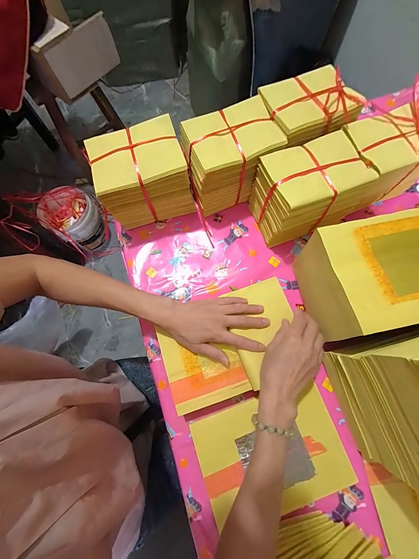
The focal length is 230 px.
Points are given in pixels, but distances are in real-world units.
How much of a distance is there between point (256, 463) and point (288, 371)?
0.376 ft

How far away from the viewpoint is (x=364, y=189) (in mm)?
396

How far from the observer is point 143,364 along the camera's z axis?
0.595 meters

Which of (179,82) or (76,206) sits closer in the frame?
(76,206)

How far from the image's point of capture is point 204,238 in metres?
0.503

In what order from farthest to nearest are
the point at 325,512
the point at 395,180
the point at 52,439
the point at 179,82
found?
1. the point at 179,82
2. the point at 395,180
3. the point at 325,512
4. the point at 52,439

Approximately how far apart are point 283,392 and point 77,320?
1.242 meters

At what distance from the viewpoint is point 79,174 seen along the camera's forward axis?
5.111 feet

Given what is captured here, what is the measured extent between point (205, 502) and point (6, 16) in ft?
4.832

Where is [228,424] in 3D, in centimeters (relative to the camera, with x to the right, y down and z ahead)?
(3.1, 24.6, 39.5)

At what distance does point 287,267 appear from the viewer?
48.2cm

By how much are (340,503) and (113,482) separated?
1.156 feet

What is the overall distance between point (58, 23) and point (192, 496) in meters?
1.432

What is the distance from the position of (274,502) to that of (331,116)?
1.903 ft

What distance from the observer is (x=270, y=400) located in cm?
30.2

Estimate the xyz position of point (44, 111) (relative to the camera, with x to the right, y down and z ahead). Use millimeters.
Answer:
(-1040, -1055, 1434)

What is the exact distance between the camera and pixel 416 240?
330 mm

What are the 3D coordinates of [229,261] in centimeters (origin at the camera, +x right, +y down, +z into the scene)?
(4.2, -3.8, 48.9)

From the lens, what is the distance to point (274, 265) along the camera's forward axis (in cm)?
48.2

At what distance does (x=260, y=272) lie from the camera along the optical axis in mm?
479

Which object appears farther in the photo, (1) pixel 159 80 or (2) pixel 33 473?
(1) pixel 159 80

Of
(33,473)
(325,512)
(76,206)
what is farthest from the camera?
(76,206)

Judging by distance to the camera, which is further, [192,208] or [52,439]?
[192,208]
